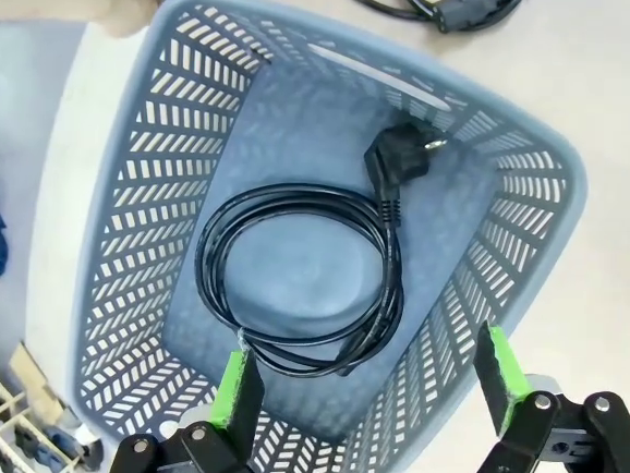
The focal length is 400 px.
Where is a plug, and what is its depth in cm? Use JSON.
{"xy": [398, 157], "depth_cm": 23.6}
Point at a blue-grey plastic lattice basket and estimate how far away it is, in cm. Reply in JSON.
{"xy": [253, 92], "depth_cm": 28.5}
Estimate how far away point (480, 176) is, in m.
0.257
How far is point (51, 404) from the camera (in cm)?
189.0
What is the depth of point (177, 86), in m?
0.210
